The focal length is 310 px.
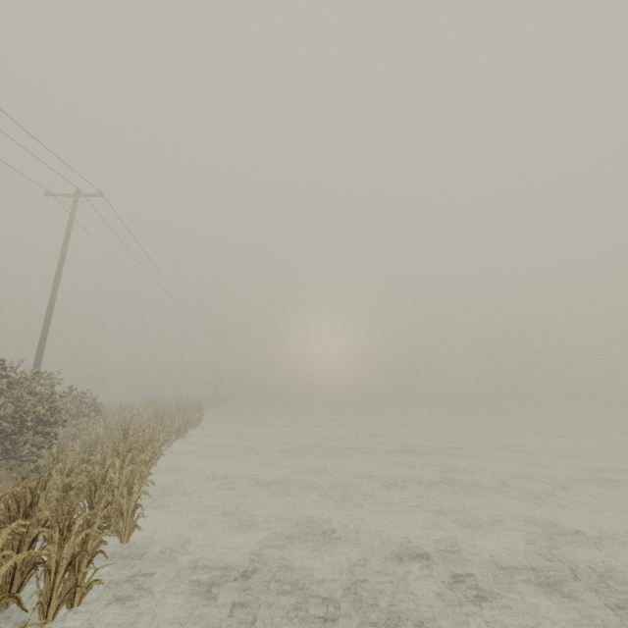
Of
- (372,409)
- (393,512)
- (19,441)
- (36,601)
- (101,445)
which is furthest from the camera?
(372,409)

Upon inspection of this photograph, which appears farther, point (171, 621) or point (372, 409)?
point (372, 409)

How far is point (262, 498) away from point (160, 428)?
625 centimetres

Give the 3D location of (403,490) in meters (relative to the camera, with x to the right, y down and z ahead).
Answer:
(2.71, 5.32, 9.48)

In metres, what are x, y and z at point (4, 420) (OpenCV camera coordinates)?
(-8.67, 2.98, 8.80)

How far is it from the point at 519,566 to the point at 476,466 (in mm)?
7471

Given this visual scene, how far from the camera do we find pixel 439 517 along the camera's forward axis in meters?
7.49

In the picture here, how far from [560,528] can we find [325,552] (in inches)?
210

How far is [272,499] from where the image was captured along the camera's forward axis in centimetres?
871

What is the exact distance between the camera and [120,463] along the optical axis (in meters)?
7.12

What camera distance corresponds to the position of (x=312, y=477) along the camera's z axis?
10.9m

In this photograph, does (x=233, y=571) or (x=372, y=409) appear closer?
(x=233, y=571)

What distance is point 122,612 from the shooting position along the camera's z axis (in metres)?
4.32

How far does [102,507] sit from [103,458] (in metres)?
2.05

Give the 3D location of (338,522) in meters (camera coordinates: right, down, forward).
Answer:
(0.55, 4.81, 7.24)

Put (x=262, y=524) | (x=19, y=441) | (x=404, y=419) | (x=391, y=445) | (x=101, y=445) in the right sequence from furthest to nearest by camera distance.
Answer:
(x=404, y=419) → (x=391, y=445) → (x=101, y=445) → (x=19, y=441) → (x=262, y=524)

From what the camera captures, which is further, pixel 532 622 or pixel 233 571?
pixel 233 571

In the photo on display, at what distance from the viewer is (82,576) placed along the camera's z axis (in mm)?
4301

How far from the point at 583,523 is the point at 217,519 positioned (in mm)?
8432

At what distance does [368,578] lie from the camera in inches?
201

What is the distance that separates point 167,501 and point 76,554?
16.1 feet
